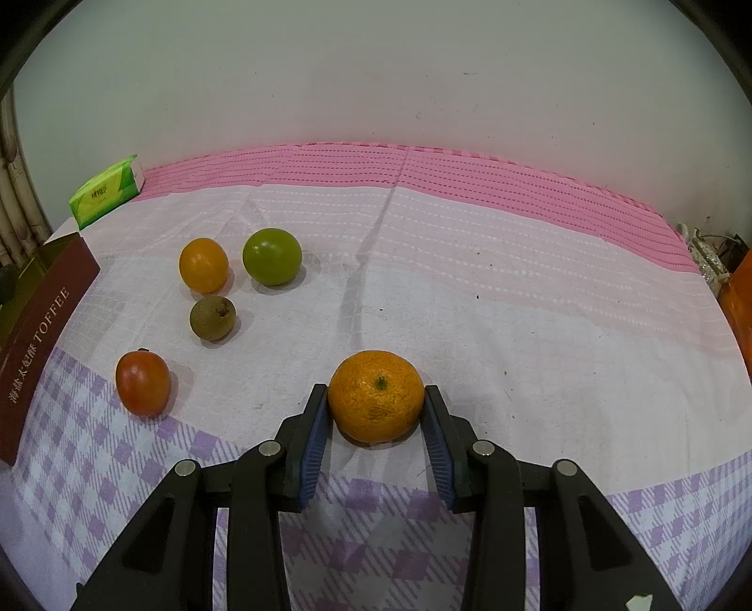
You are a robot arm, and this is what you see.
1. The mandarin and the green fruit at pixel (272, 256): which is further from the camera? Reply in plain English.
I think the green fruit.
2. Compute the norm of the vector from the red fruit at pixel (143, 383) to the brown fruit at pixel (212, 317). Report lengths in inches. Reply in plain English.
Looks like 2.0 inches.
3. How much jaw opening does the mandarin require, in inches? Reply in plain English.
Probably around 1.5 inches.
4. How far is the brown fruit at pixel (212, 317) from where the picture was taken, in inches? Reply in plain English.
It's roughly 5.3 inches from the lens.
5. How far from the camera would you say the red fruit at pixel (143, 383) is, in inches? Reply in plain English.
Approximately 4.0 inches.
